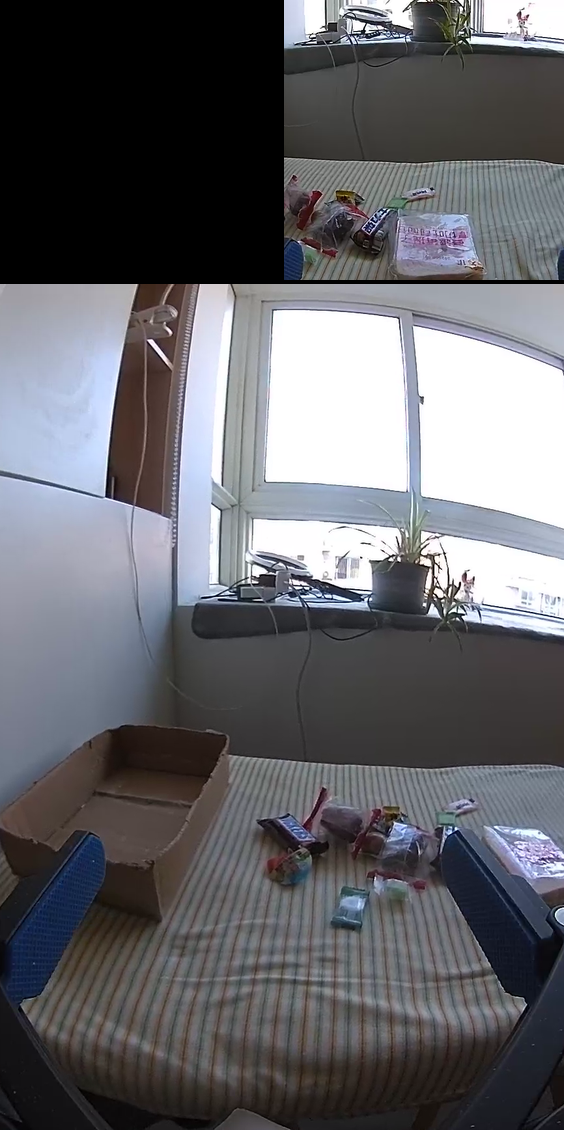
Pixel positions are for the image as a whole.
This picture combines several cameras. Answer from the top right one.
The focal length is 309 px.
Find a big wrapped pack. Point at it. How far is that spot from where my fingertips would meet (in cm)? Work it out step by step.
Where the fingertips would meet: pixel (429, 239), depth ≈ 12.9 cm
Big wrapped pack: pixel (437, 257), depth ≈ 26.2 cm
Forward = object depth − fingertip depth = 26.2 − 12.9 = 13.3 cm
Right of the fingertips ≈ 0.9 cm
Down from the fingertips ≈ 5.5 cm
Distance = √(forward² + right² + down²) = √(13.3² + 0.9² + 5.5²) = 14.4 cm
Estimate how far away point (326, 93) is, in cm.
84.1
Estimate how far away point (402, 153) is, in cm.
89.5
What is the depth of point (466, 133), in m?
0.869
